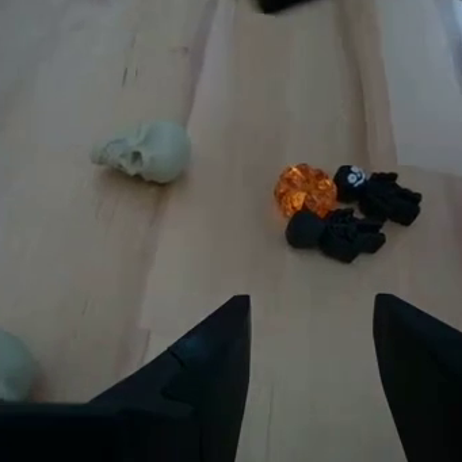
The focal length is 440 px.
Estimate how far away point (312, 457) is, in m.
0.12
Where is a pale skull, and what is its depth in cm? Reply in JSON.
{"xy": [148, 153], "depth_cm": 15.1}
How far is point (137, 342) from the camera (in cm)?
13.0
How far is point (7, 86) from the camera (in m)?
0.18
